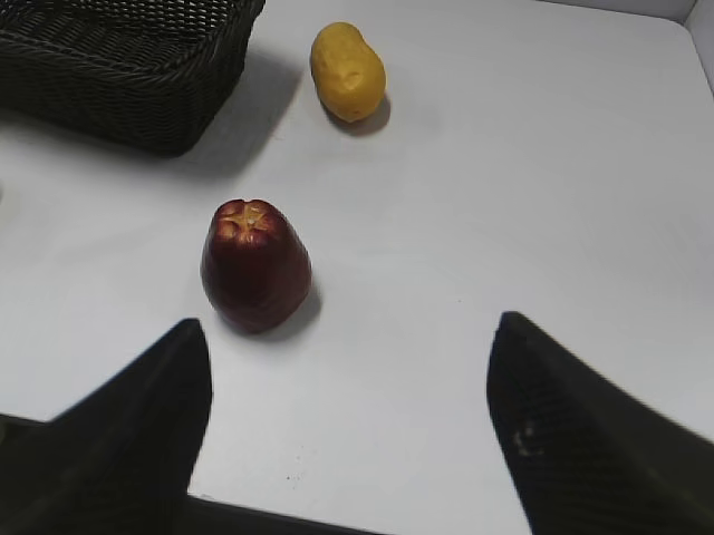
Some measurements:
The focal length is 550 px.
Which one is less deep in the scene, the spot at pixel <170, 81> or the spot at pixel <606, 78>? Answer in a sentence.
That's the spot at pixel <170, 81>.
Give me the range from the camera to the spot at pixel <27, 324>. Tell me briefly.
Maybe 37.2cm.
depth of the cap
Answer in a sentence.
The camera can't see the cap from here.
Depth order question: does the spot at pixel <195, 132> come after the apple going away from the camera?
yes
